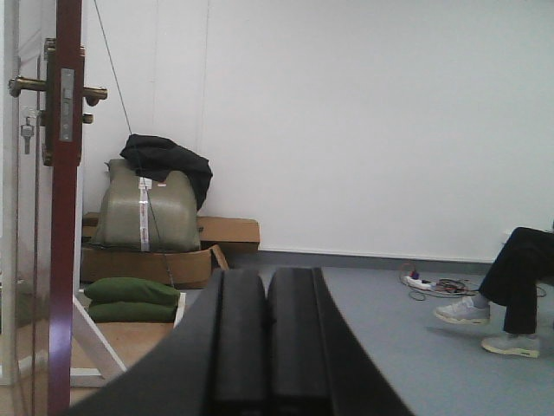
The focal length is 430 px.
- Find the depth of point column 365, row 218. In m, please. A rough figure will do.
- 3.3 m
- Is point column 423, row 356 nearer than 3 m to the camera or not?
- Yes
- Where along the depth axis is point column 46, row 235, counting from the camera, in m? A rough figure will do.
- 0.8 m
- Identify whichever of point column 447, row 53 and point column 115, row 334 lies farther from the camera.
- Point column 447, row 53
